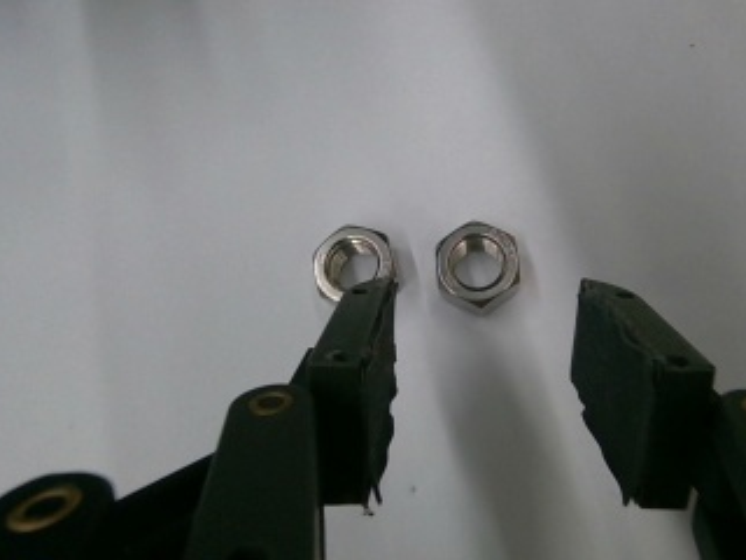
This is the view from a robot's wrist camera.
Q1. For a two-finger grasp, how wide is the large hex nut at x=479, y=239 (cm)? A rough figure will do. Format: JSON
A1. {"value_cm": 2}

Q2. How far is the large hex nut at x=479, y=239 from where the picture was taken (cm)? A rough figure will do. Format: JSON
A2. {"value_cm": 14}

